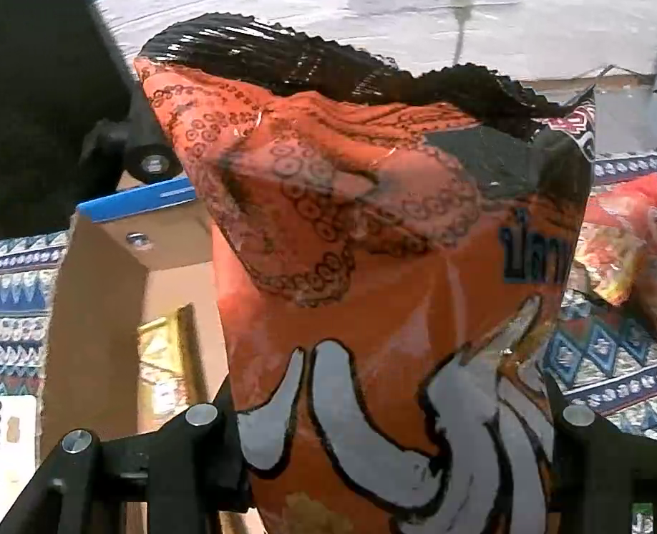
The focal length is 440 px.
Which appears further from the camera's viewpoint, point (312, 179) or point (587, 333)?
point (587, 333)

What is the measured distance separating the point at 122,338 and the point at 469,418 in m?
0.348

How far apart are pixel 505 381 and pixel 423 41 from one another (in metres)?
0.903

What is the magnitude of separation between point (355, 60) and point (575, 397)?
31.0 centimetres

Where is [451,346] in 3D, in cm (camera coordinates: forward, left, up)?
(6.8, -1.9, -1.3)

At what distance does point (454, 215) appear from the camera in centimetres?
6.6

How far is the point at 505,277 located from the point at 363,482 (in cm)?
4.2

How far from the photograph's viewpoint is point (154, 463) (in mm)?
70

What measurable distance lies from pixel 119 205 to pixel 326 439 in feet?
1.027

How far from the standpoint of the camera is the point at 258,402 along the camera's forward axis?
0.248 feet

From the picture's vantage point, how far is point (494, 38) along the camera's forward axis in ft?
2.616

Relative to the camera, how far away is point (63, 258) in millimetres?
297

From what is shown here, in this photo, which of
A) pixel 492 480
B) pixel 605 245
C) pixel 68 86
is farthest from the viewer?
pixel 68 86

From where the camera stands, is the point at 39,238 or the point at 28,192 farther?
the point at 28,192

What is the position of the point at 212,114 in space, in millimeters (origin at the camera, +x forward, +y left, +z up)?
(71, 21, 26)

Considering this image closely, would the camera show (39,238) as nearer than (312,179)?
No

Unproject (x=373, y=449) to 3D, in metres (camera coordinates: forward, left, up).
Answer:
(0.068, -0.007, -0.030)

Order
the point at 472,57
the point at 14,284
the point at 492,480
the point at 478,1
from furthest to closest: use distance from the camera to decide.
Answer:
the point at 472,57 → the point at 478,1 → the point at 14,284 → the point at 492,480

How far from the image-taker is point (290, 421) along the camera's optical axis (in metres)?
0.072

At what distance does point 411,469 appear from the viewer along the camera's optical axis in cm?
6.6

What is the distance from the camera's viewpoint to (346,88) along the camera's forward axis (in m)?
0.077

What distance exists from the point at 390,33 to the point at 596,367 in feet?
2.476

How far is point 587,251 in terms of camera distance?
0.290 metres
